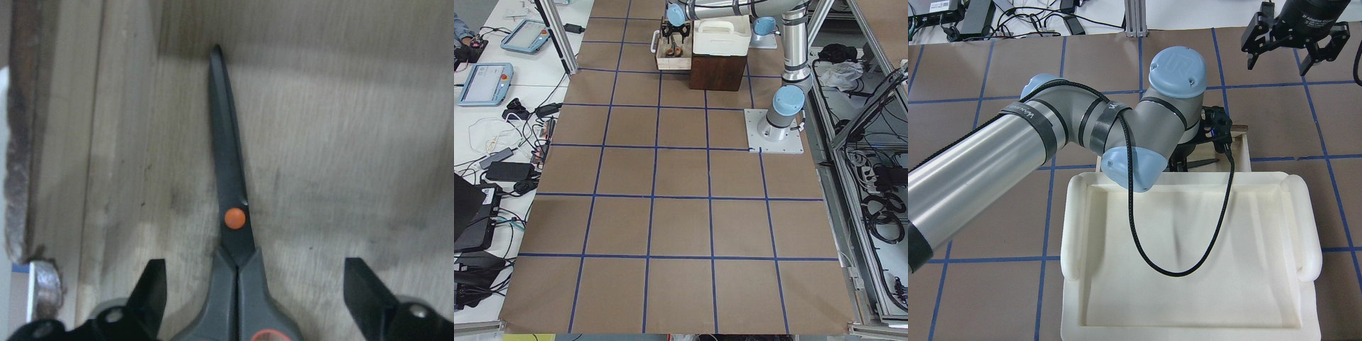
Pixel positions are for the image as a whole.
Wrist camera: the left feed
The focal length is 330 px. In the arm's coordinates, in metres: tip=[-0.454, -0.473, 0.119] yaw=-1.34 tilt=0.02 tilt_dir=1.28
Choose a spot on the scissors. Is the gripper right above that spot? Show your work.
Scissors: at (228, 178)
Going straight down, the gripper lands at: (254, 289)
Gap right in the image ≈ -0.011 m
Gap up in the image ≈ 0.056 m
Image right, in the arm's axes = (cos(yaw), sin(yaw)) = (cos(-1.34), sin(-1.34)) = (0.229, -0.973)
Image up, in the arm's axes = (-sin(yaw), cos(yaw)) = (0.973, 0.229)
Move = gap right × image right + gap up × image up = -0.011 × (0.229, -0.973) + 0.056 × (0.973, 0.229) = (0.052, 0.024) m
New position = tip + move = (-0.454, -0.473) + (0.052, 0.024) = (-0.402, -0.449) m
Length of the move = √(0.052² + 0.024²) = 0.057 m
Lined up (within 0.02 m)? 0.057 ≥ 0.02, so no
